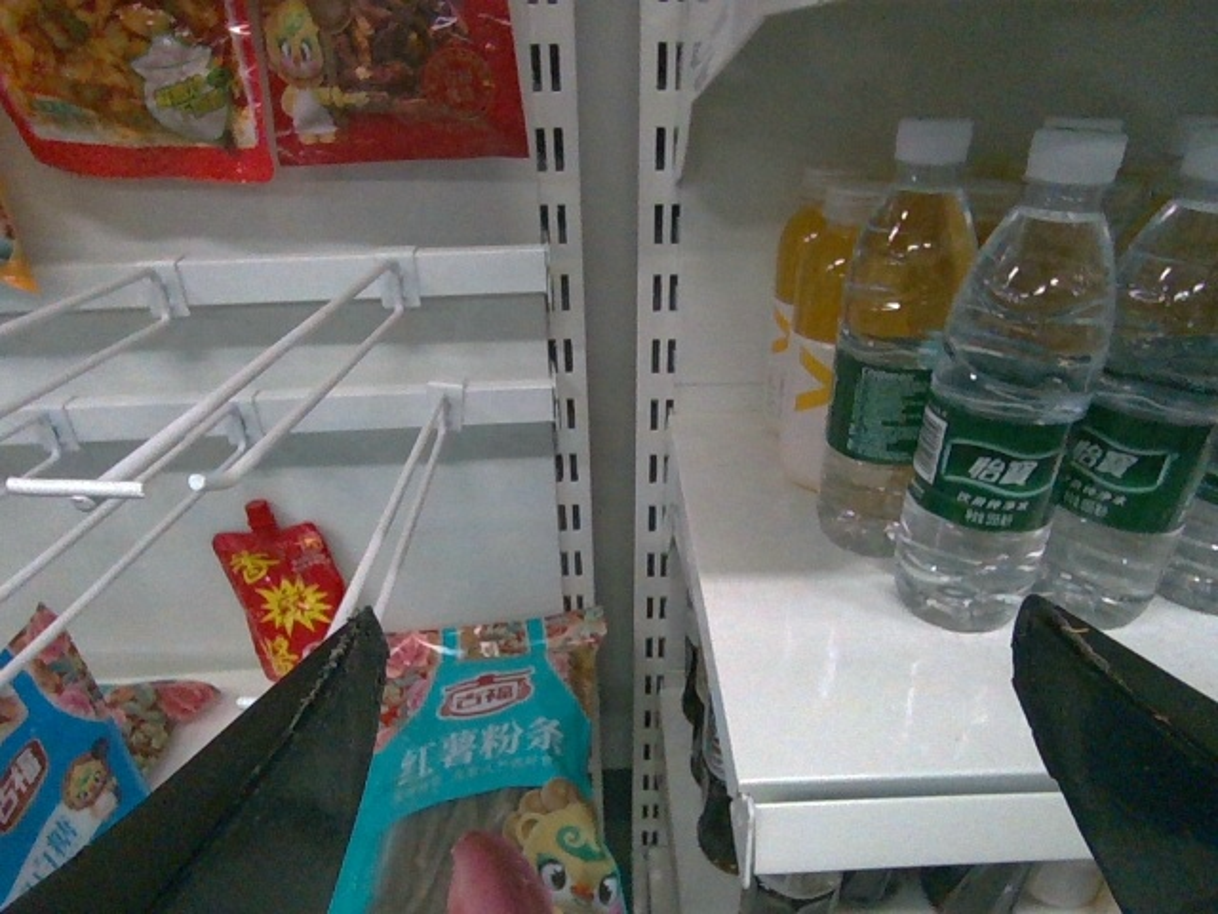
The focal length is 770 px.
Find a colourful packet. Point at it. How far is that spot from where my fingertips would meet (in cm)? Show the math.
Where the fingertips would meet: at (695, 646), depth ~ 10.0 cm
Colourful packet: at (377, 80), depth ~ 41.6 cm
Forward = object depth - fingertip depth = 41.6 - 10.0 = 31.6 cm
Right of the fingertips ~ -14.6 cm
Down from the fingertips ~ -23.7 cm
Total distance = sqrt(forward**2 + right**2 + down**2) = sqrt(31.6**2 + (-14.6)**2 + (-23.7)**2) = 42.1 cm
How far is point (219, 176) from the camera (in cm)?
45.0
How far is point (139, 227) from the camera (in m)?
0.491
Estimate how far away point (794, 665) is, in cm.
35.7
